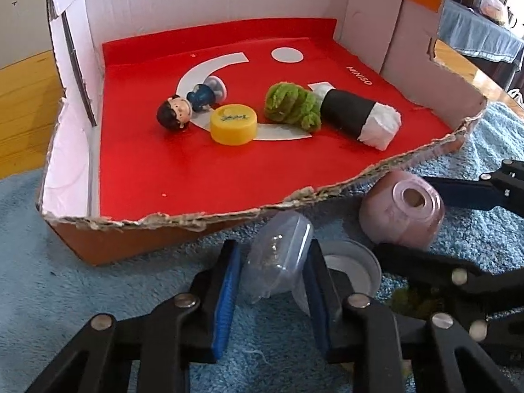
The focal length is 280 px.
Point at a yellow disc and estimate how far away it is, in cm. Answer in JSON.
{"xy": [233, 124], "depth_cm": 16.7}
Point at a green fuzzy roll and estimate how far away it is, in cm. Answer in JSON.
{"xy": [292, 105], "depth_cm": 18.1}
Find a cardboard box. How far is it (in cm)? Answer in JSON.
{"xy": [384, 16], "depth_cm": 23.4}
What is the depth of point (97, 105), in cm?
18.9
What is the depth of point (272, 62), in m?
0.25
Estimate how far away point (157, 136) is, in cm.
17.3
